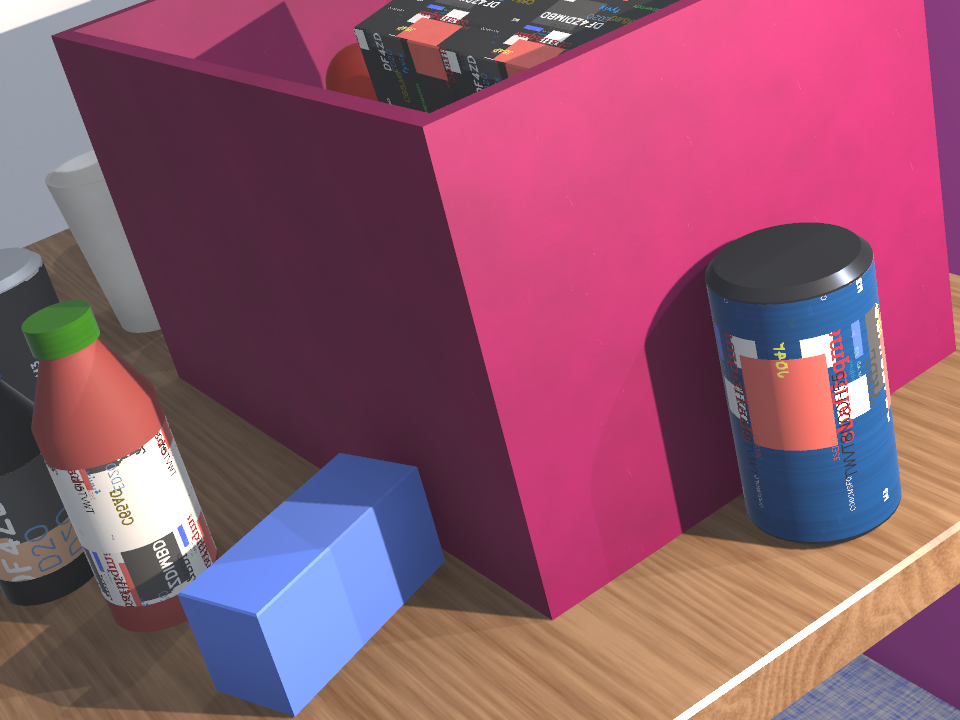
The bottle at column 116, row 469 sits 63cm from the camera.
The picture puts the can at column 806, row 381 at a depth of 57cm.
The distance between the lens and the block at column 313, row 581 is 59cm.
